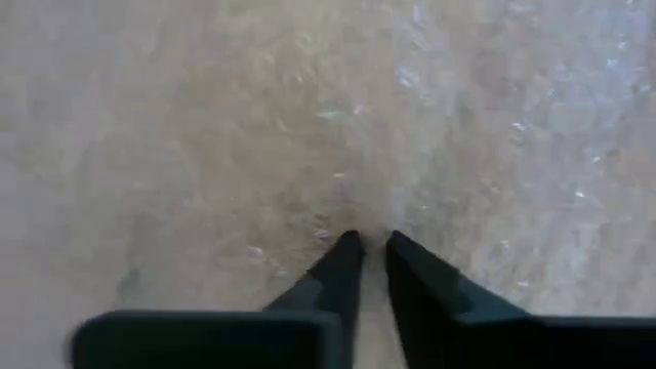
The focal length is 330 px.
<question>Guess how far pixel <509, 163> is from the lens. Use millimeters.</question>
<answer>98 mm</answer>
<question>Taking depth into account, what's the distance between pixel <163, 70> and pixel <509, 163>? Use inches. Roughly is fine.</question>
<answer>4 in</answer>
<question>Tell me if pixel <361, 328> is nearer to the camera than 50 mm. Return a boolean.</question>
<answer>false</answer>
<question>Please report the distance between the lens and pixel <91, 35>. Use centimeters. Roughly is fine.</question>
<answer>9 cm</answer>
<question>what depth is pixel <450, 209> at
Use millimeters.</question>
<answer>98 mm</answer>
